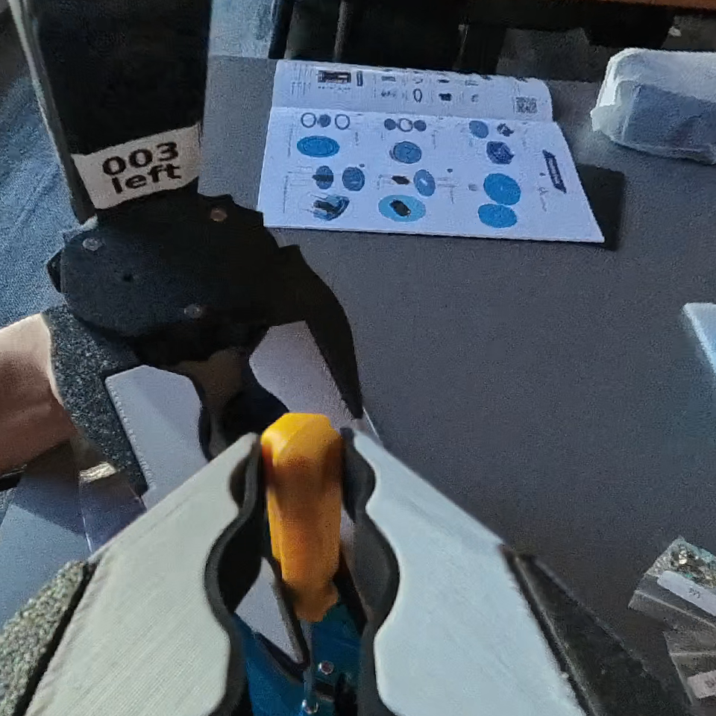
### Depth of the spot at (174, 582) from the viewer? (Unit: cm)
8.2 cm

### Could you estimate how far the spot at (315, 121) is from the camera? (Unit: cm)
65.5 cm

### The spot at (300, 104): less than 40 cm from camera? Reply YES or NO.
NO

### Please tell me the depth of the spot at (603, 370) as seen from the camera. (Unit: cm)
43.2 cm

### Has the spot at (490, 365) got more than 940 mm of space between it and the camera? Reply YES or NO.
NO

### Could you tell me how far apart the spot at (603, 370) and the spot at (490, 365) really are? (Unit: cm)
7.7 cm

